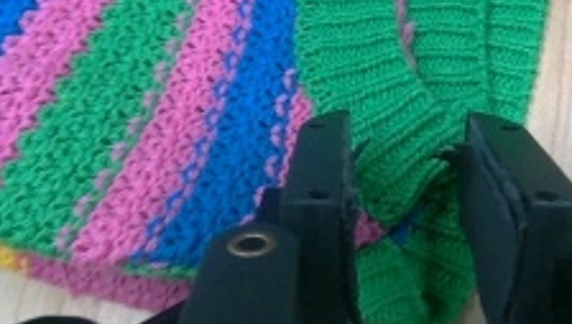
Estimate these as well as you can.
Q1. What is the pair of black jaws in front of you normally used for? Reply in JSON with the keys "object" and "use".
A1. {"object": "gripper jaws", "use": "grasping and holding objects"}

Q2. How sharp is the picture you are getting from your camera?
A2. The picture is rather soft and low in resolution, though the knit texture is still visible.

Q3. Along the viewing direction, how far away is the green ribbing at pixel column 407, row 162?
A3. Roughly 10.0 centimetres.

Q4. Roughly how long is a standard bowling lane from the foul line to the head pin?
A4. About 18 metres (60 feet)

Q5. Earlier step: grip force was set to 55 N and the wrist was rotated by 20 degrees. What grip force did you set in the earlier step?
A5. 55 N

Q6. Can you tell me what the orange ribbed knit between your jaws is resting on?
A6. The ribbed knit between your jaws is green, not orange, and it lies on a pale surface with the rest of the knitted item.

